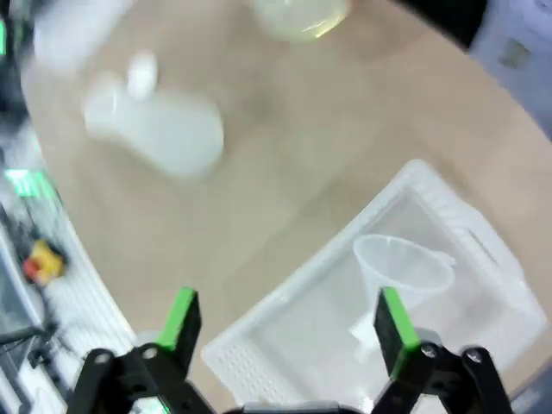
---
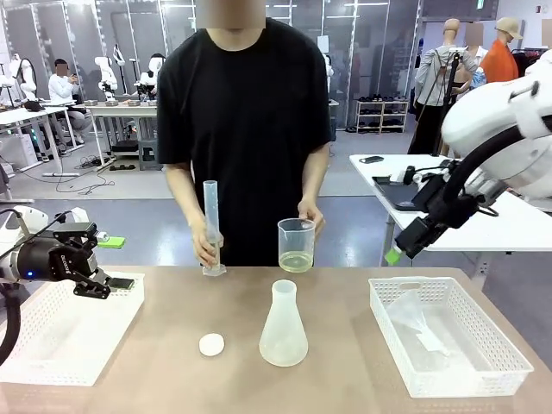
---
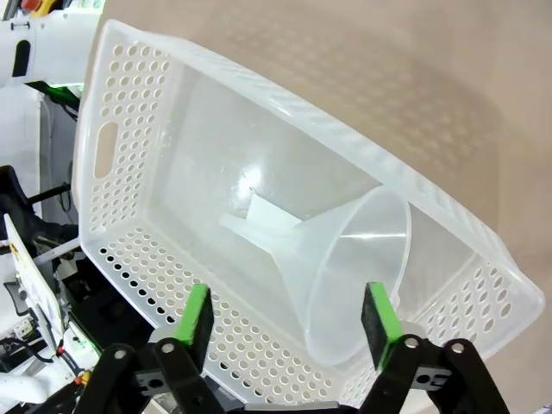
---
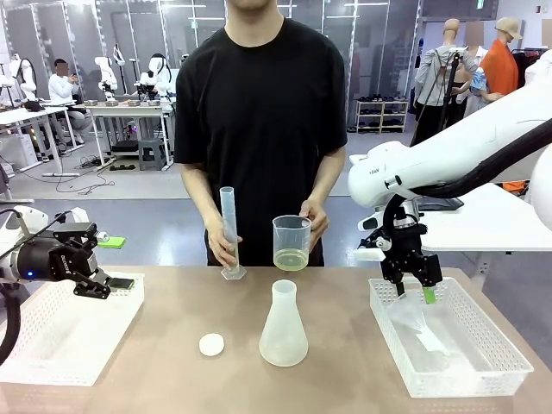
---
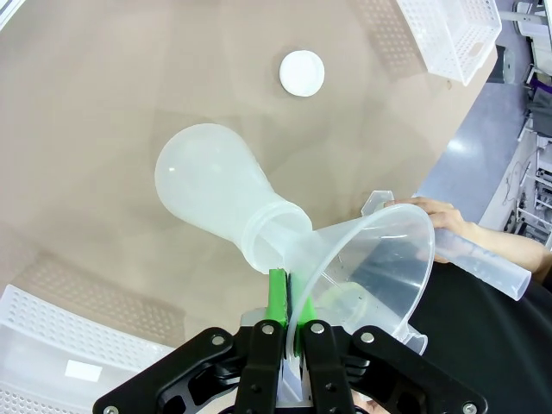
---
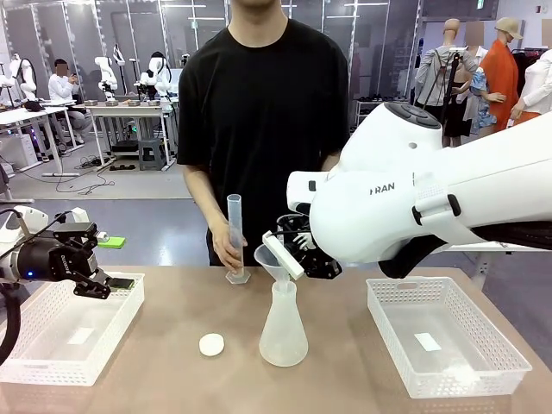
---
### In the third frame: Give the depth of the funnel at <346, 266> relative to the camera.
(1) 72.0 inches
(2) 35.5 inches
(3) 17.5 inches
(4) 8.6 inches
4

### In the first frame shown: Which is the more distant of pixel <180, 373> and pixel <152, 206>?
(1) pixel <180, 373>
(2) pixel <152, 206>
2

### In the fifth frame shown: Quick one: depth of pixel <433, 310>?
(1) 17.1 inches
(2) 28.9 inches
1

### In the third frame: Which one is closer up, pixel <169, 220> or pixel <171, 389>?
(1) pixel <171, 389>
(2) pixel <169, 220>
1

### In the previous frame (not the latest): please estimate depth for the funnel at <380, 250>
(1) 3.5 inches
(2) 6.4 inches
2

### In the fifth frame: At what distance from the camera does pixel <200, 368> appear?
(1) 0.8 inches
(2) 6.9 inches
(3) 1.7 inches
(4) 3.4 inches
4

